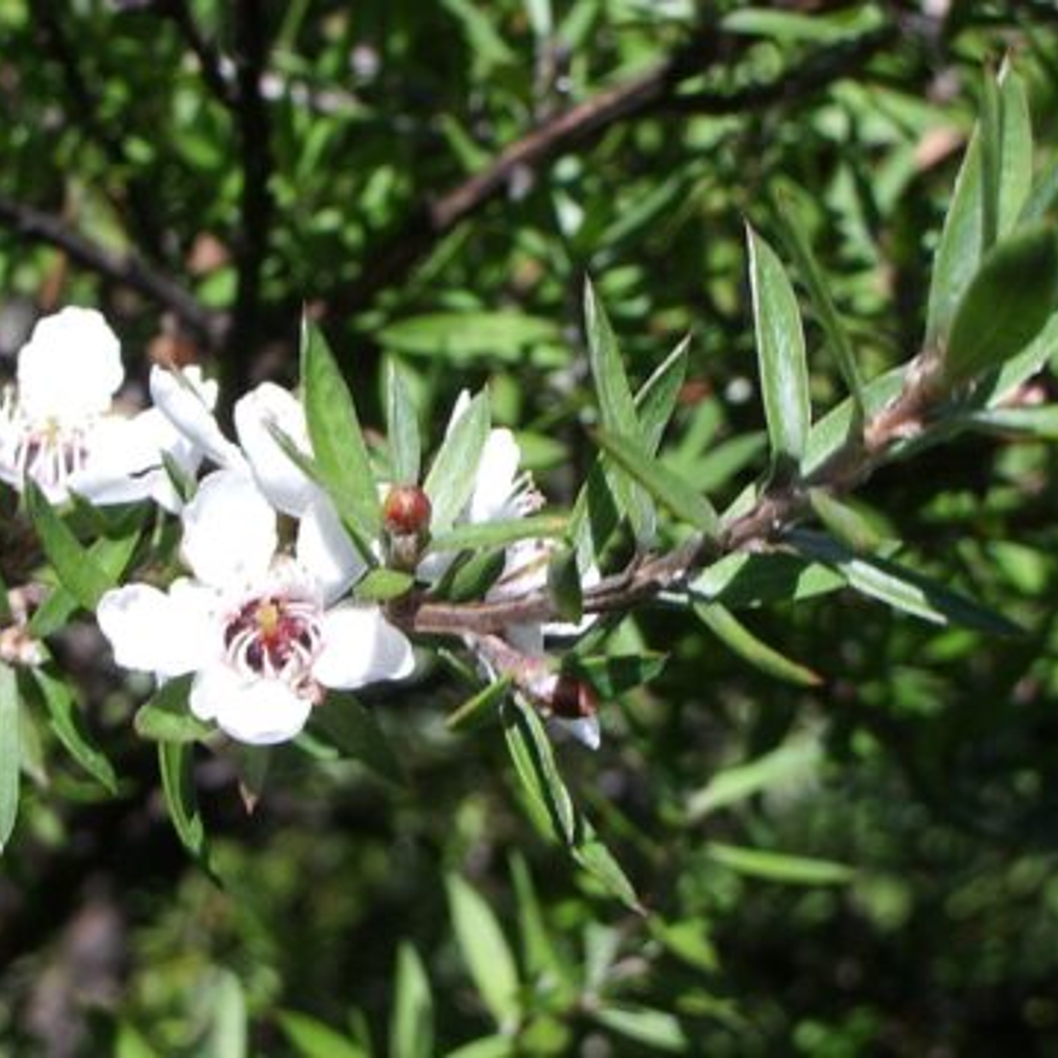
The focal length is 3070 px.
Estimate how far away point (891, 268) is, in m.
0.237
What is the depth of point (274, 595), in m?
0.156
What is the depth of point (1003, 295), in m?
0.136
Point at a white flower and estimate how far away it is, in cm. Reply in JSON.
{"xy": [257, 612], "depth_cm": 15.7}
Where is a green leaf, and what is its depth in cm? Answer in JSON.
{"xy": [615, 407], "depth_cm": 15.2}
